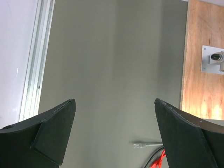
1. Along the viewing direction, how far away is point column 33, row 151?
7.4 centimetres
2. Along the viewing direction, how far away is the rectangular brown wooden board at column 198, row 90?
50.0 centimetres
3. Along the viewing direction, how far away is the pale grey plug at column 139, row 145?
46.4 centimetres
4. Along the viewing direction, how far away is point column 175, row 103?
48.9 centimetres
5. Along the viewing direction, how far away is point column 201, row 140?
6.7 centimetres
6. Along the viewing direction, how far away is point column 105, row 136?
44.6 centimetres
